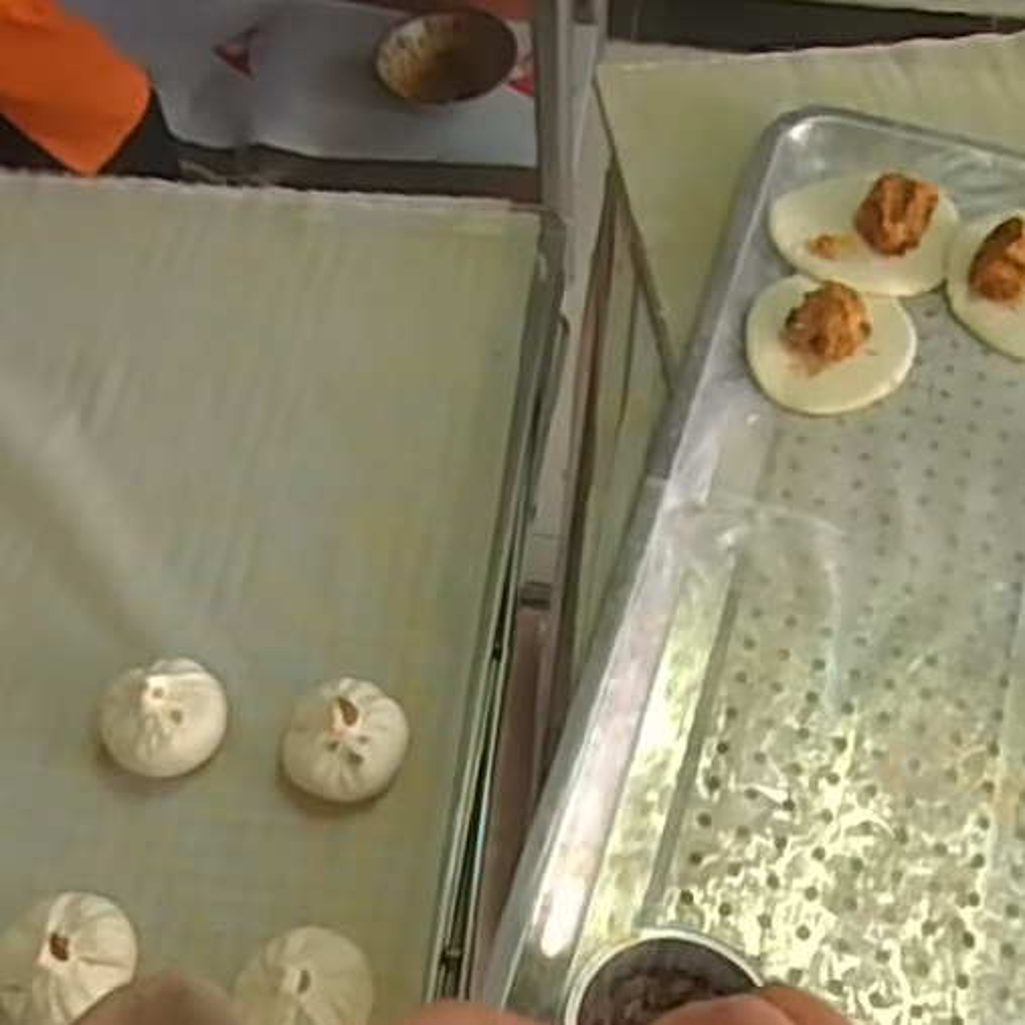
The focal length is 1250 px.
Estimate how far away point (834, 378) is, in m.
0.642
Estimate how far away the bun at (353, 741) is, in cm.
56.8
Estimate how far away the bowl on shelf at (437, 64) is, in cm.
164.7
